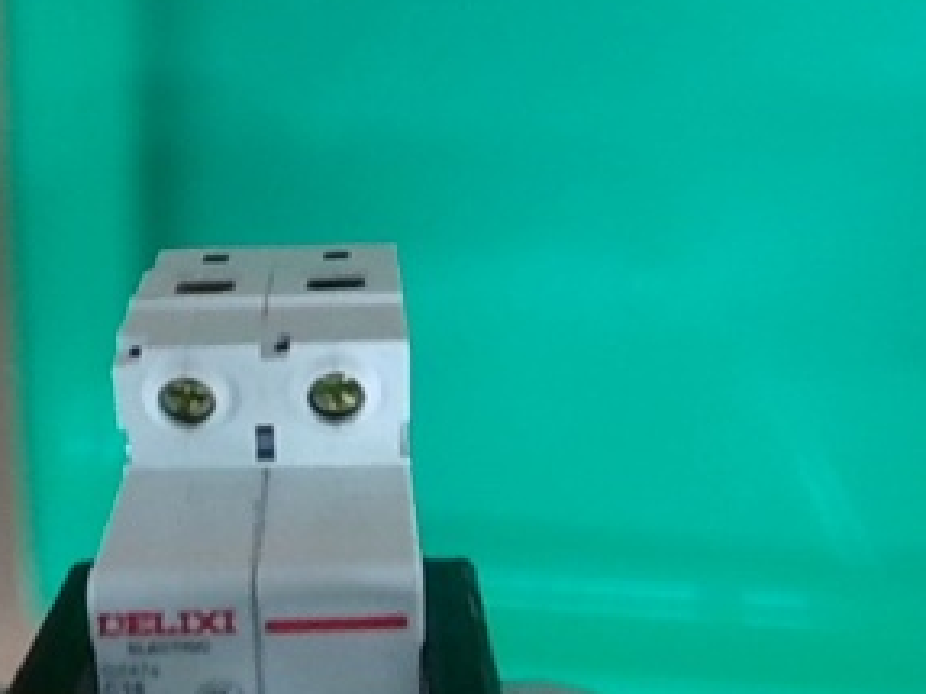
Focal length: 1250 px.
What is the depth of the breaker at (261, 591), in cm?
13.6
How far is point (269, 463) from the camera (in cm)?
15.4
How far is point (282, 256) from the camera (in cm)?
18.6
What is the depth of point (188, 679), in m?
0.136
